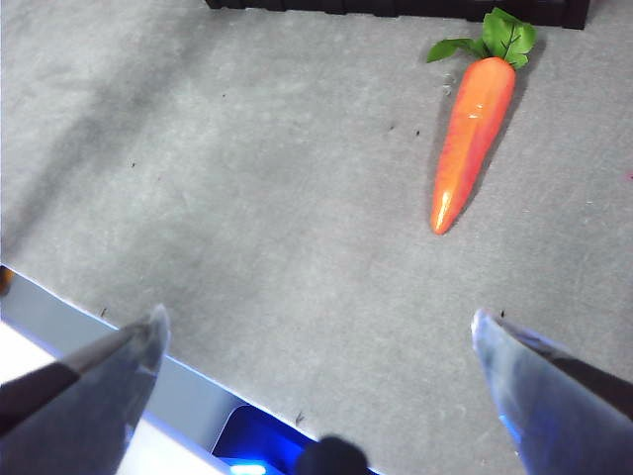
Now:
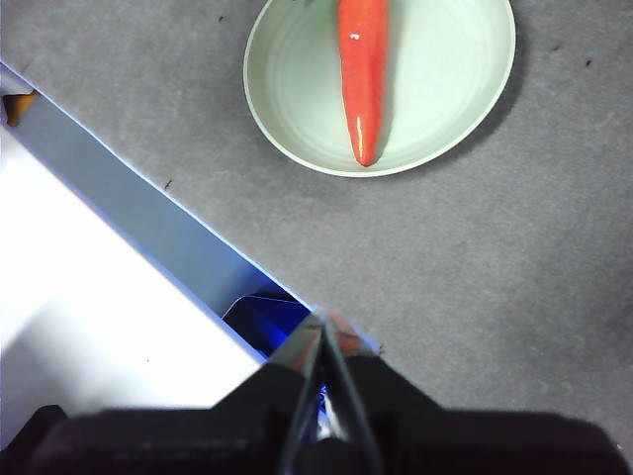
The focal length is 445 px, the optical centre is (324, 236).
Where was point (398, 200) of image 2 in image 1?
[294, 278]
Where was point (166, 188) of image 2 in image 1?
[103, 315]
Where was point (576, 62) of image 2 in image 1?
[408, 135]
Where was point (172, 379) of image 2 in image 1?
out of view
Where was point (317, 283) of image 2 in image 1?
[239, 368]
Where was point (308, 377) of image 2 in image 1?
on the gripper
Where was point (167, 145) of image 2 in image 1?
[100, 279]
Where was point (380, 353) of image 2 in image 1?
[301, 419]
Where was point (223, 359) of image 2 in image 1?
[167, 462]
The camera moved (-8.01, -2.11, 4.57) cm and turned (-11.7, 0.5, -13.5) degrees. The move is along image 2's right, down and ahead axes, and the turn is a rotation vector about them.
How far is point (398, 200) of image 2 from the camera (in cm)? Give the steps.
Same point in image 1: (294, 278)
Lens distortion: small
With the camera's turn undone = (294, 278) rotated by (11.7, -0.5, 13.5) degrees = (292, 179)
Shift in x = 292 - 398 = -106 px
Pixels from centre = 292 - 324 = -32 px
Depth = (focal length * move right - pixels from centre * move ahead) / shift = (445 * (-8.01) - (-32) * 4.57) / (-106) = (-3564.45 - (-146.24)) / (-106) = -3418.21 / (-106) = 32.2 cm
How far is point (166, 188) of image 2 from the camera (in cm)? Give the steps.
Same point in image 1: (103, 315)
Lens distortion: small
With the camera's turn undone = (103, 315) rotated by (11.7, -0.5, 13.5) degrees = (97, 170)
Shift in x = 97 - 166 = -69 px
Pixels from centre = 97 - 324 = -227 px
Depth = (focal length * move right - pixels from centre * move ahead) / shift = (445 * (-8.01) - (-227) * 4.57) / (-69) = (-3564.45 - (-1037.39)) / (-69) = -2527.06 / (-69) = 36.6 cm
